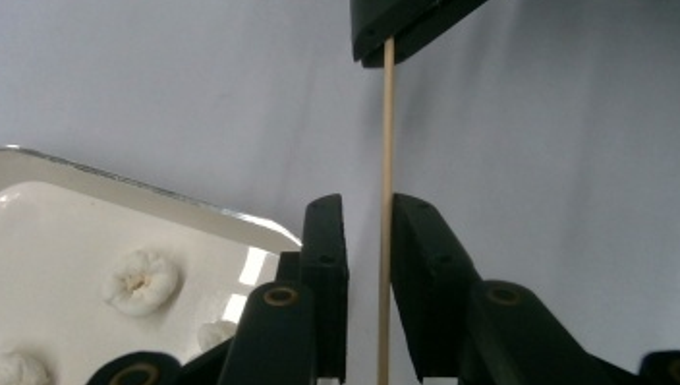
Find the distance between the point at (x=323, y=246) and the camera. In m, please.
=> About 0.084 m.
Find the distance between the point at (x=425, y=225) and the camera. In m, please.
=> About 0.088 m.
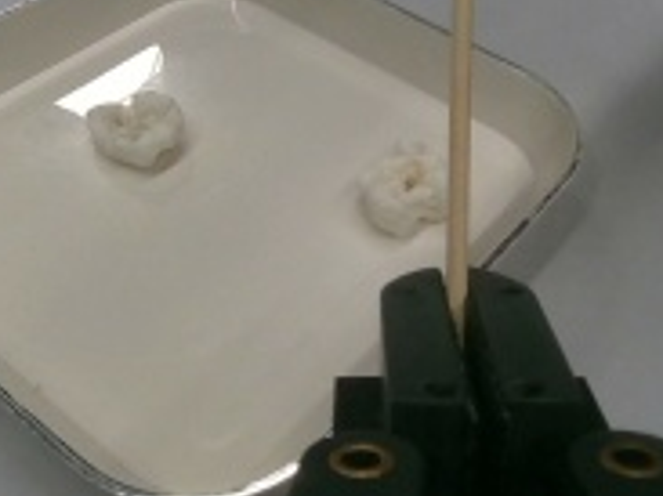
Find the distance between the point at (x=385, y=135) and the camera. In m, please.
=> About 0.220 m.
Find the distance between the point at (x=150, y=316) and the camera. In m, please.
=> About 0.179 m.
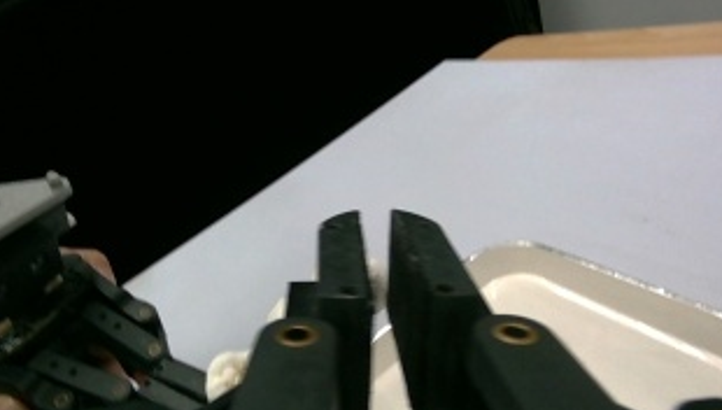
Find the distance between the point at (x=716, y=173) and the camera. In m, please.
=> About 0.282 m.
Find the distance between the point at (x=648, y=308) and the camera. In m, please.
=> About 0.217 m.
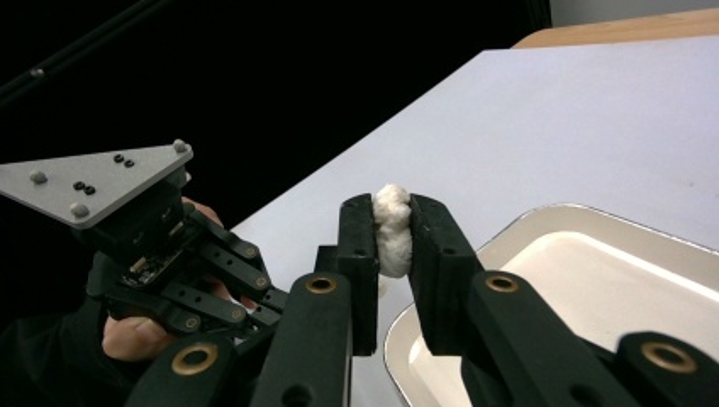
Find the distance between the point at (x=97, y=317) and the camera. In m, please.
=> About 0.252 m.
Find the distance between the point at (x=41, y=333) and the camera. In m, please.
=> About 0.273 m.
